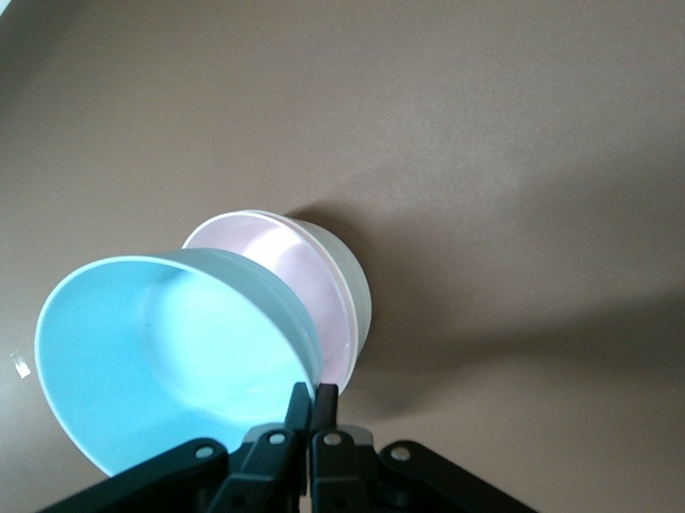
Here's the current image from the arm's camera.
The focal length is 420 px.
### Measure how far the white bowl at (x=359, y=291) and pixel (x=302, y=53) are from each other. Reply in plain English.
That's roughly 0.142 meters.

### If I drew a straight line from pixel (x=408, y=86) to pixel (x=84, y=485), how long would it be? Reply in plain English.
It's about 0.504 meters.

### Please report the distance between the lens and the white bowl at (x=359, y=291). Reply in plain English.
Roughly 0.225 meters.

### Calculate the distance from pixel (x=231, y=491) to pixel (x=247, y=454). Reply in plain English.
Close to 0.025 meters.

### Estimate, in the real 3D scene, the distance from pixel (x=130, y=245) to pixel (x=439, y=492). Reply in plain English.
Close to 0.325 meters.

